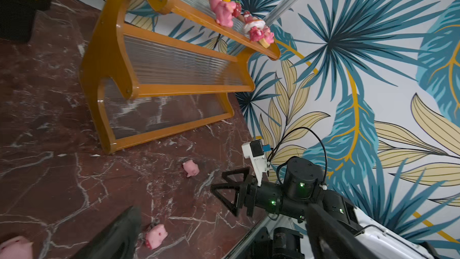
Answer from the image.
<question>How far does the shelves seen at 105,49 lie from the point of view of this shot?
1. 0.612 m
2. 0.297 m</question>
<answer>2</answer>
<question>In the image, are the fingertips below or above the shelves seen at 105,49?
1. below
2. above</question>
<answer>1</answer>
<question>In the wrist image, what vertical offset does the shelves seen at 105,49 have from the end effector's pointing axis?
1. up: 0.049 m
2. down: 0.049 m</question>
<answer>1</answer>
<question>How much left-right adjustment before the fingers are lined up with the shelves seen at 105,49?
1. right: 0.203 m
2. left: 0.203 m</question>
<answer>2</answer>
